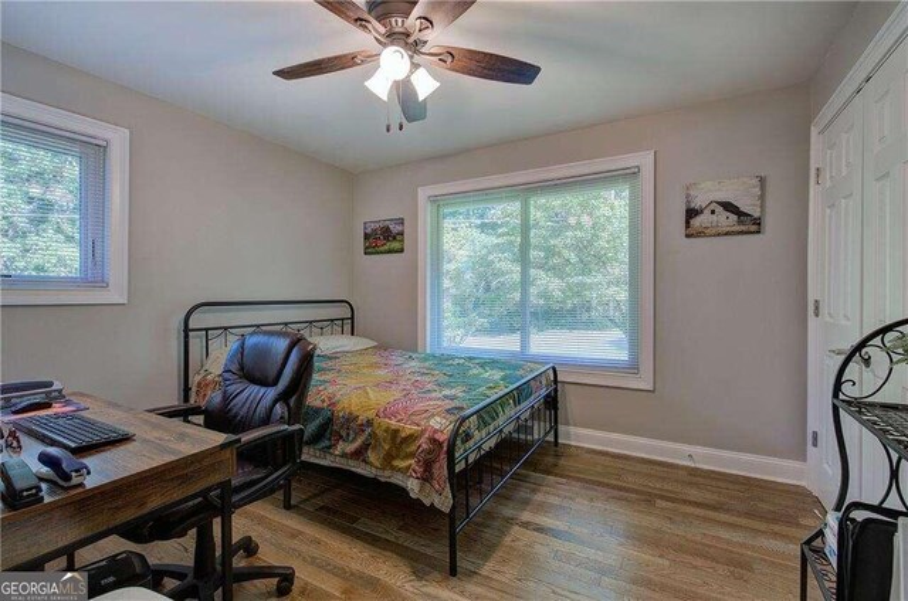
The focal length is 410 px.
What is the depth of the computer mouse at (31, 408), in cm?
146.9
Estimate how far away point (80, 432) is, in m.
1.196
